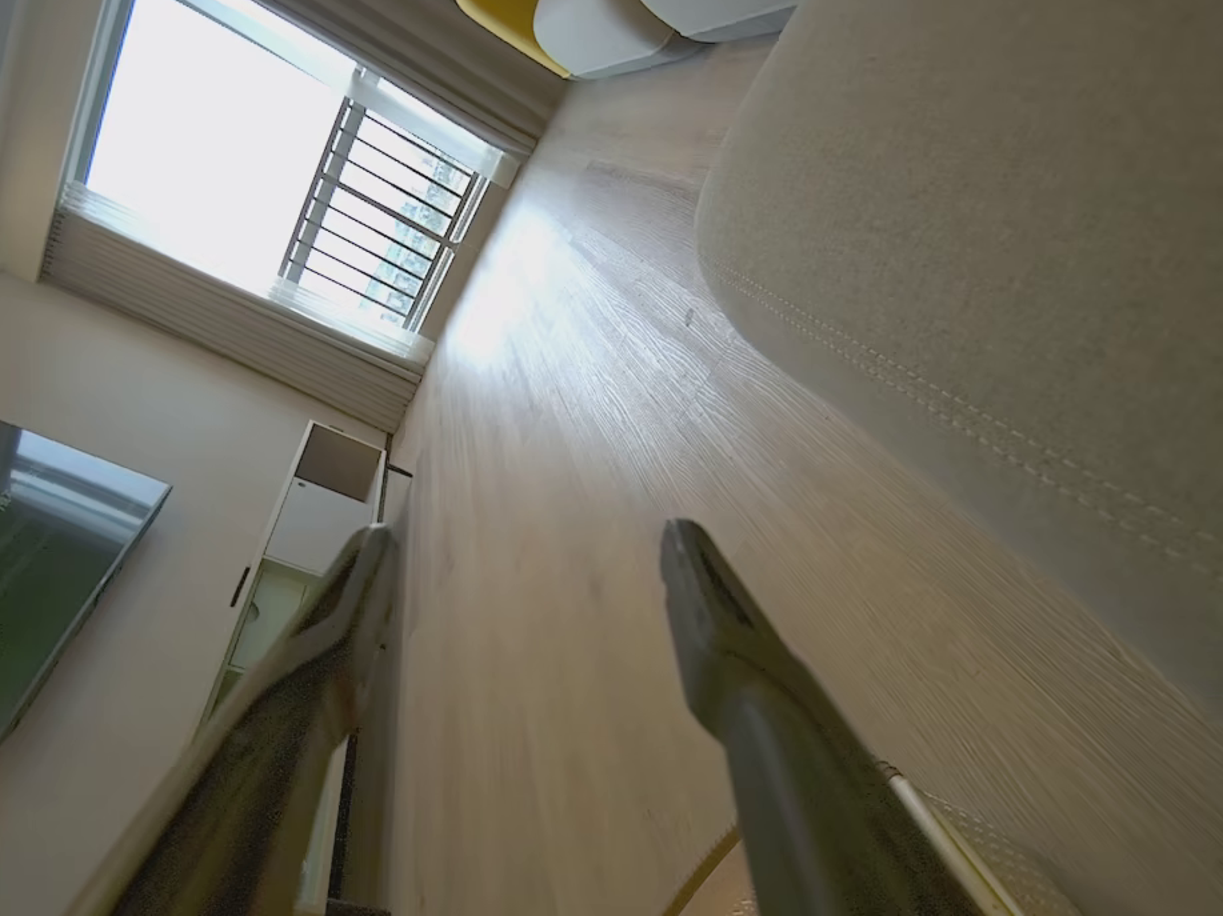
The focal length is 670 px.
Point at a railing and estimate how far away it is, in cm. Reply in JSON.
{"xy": [395, 194], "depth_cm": 367.5}
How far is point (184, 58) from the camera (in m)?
3.287
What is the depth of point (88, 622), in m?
1.907
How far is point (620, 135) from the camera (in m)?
2.040
